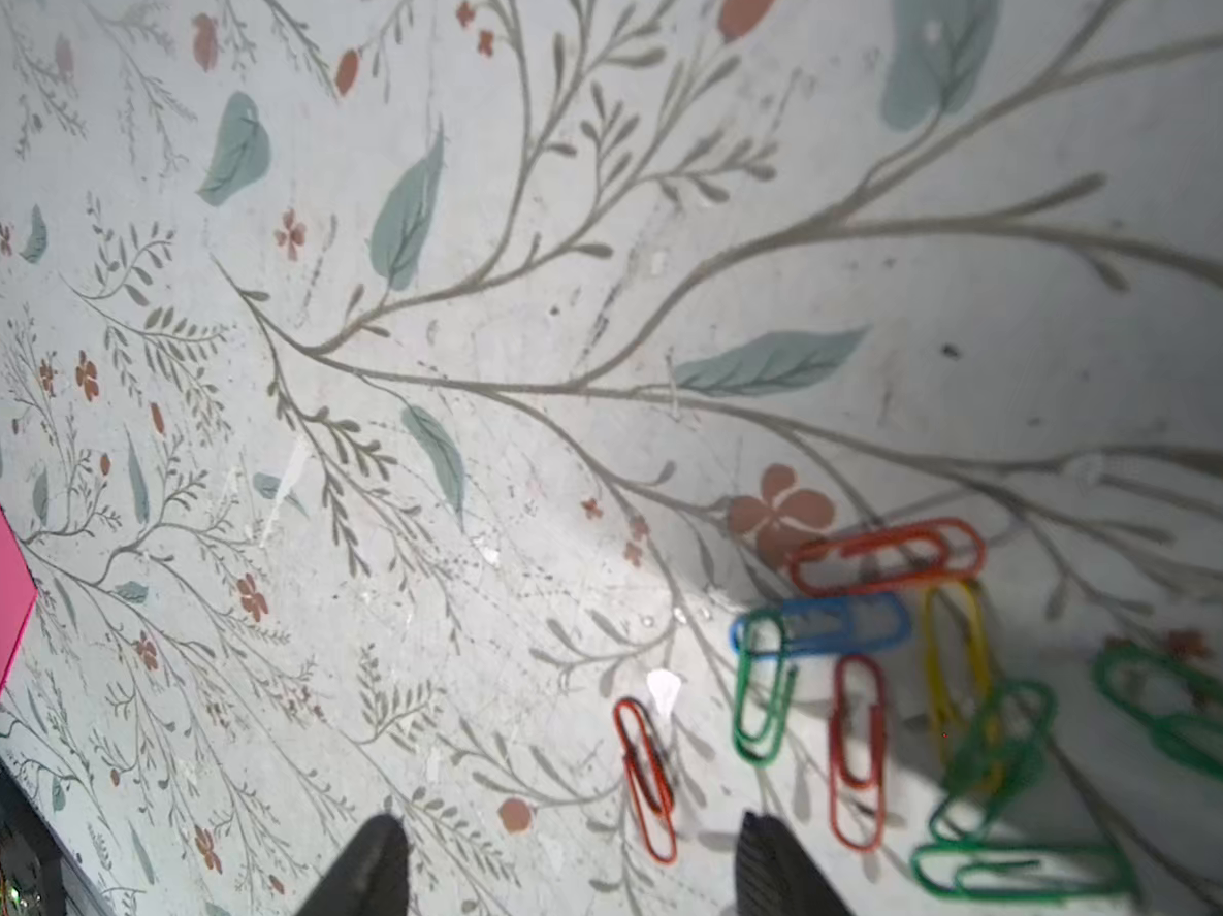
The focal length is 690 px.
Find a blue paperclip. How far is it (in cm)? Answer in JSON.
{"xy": [840, 639], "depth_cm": 10.5}
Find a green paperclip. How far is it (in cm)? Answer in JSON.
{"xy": [758, 746], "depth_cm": 11.7}
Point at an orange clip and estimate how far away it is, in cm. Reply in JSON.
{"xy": [647, 793], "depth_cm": 13.2}
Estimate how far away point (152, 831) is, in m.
0.292
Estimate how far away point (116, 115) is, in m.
0.194
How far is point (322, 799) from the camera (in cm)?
20.4
